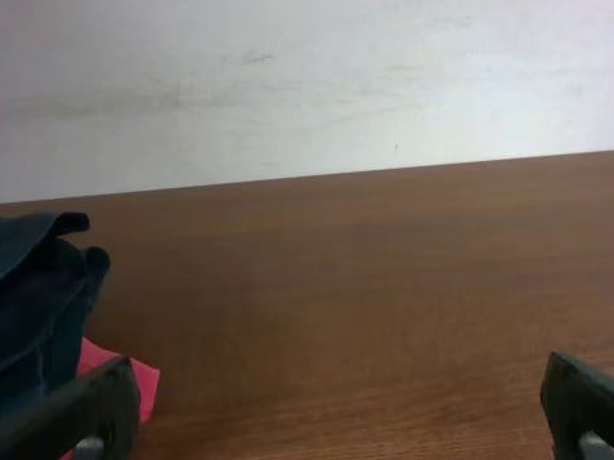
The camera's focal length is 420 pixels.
| the large dark navy-blue fabric garment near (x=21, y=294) lateral side vs the fingertips | left |
| end effector approach distance the large dark navy-blue fabric garment (inches) | 5 |
